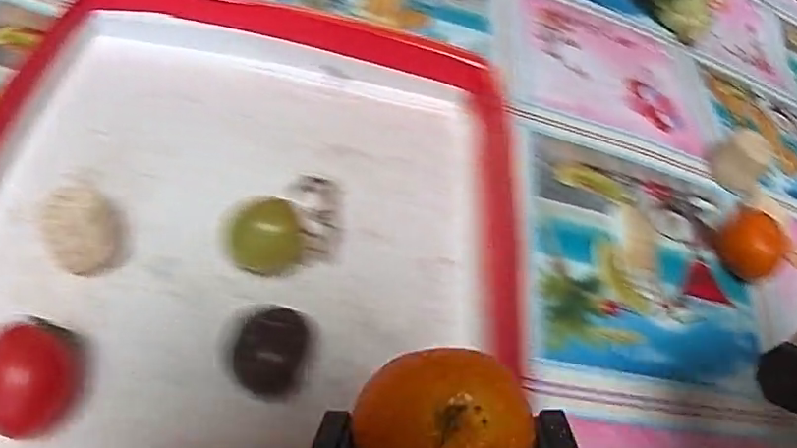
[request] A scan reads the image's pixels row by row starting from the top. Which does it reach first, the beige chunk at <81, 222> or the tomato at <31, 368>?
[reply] the beige chunk
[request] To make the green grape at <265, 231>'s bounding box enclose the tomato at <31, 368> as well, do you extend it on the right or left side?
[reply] left
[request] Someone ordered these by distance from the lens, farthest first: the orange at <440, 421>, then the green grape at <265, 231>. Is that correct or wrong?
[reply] wrong
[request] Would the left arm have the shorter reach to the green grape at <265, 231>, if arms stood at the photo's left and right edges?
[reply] yes
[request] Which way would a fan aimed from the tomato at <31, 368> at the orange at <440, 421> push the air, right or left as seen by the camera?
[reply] right
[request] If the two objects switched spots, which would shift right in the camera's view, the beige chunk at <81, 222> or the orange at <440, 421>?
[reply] the beige chunk
